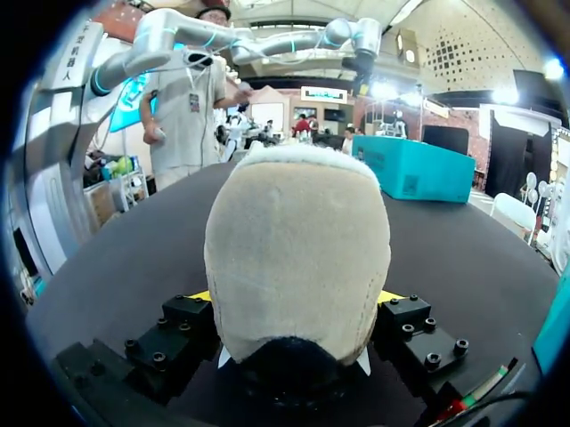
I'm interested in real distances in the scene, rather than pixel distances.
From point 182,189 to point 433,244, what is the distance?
580 mm

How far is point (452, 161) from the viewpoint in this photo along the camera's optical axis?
1.122ft

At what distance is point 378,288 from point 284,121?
20.836 feet

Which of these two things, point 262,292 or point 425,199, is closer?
point 262,292

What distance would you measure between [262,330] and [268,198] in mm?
43

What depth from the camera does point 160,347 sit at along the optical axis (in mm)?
41

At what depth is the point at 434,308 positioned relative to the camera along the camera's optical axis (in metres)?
0.122

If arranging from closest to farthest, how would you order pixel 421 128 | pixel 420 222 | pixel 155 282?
pixel 155 282, pixel 420 222, pixel 421 128

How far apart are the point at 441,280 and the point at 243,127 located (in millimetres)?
3152

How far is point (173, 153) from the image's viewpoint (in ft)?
2.362

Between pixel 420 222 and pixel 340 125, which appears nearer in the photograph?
pixel 420 222

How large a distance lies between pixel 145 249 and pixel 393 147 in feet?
1.684

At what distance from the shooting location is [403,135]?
3.507 metres

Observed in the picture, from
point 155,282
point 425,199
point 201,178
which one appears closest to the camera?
point 155,282

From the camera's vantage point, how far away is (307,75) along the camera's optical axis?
5.146 m

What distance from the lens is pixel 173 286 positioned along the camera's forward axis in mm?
146

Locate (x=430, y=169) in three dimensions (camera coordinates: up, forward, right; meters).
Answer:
(0.118, 0.353, 0.317)

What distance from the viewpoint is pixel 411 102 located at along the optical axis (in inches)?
165.50

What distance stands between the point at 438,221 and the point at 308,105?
249.59 inches

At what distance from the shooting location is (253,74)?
16.274 ft

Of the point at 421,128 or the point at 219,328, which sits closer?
the point at 219,328

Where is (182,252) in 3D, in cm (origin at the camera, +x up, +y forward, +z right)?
(-4.2, 19.9, -14.3)

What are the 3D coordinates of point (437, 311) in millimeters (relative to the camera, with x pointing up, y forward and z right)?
(-84, 118, 127)
